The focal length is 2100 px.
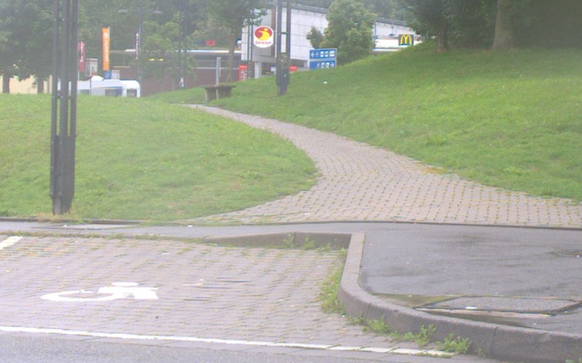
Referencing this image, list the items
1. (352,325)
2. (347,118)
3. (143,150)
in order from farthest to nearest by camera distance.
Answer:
1. (347,118)
2. (143,150)
3. (352,325)

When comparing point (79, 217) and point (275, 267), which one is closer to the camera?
point (275, 267)

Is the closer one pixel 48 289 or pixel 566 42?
pixel 48 289

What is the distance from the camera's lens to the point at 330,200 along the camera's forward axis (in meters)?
23.5

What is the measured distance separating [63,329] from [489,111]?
1968 cm

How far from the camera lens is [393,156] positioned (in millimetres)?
29527

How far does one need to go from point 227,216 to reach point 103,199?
225cm

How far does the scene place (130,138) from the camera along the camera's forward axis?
27.6m

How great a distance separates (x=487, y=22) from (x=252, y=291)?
35347 mm

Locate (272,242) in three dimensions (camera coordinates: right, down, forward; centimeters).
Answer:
(-17, 56, 1938)

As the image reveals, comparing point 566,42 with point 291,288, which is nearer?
point 291,288

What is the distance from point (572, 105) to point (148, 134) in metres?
7.04

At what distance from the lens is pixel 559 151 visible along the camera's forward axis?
1094 inches

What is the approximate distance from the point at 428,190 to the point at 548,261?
7680 mm

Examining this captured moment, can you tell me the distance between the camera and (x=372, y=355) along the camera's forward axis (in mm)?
12227

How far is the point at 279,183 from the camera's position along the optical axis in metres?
24.8

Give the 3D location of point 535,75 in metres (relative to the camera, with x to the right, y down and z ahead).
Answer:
(4.68, -2.02, 40.13)

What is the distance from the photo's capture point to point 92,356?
12121mm

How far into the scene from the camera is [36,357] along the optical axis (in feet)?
39.6

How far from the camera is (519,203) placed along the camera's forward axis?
22531 millimetres

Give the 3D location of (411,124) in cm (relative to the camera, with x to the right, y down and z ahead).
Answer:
(199, -93, 3464)

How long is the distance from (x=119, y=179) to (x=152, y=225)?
3368 millimetres

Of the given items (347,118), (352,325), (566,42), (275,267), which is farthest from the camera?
(566,42)
